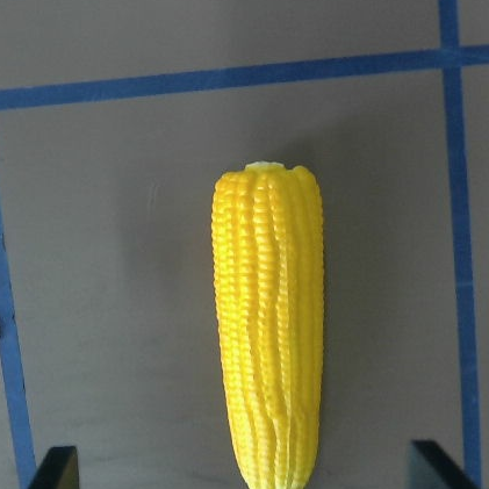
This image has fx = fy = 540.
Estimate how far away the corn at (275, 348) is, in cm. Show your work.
Actual size ≈ 4.7 cm
Edges: (220, 350), (321, 348)
Apparent size = √((321 - 220)² + (350 - 348)²) = 101 px
Depth = focal length · actual size / apparent size = 540 · 4.7 / 101 = 25.1 cm
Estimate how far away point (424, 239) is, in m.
0.280
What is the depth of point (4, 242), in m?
0.271
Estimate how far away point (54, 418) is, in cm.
28.2
